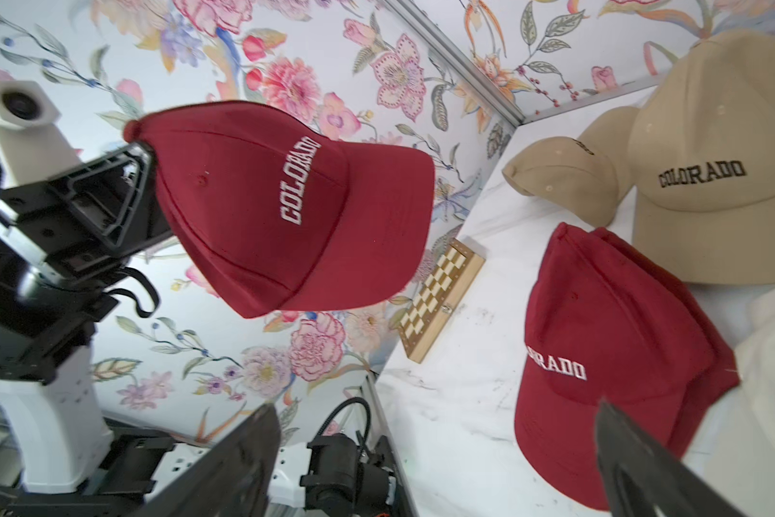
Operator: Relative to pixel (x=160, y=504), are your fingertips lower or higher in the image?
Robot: higher
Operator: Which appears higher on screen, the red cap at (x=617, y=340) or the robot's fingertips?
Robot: the red cap at (x=617, y=340)
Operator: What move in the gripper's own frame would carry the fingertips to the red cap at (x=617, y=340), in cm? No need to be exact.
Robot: right: 15; down: 10; forward: 14
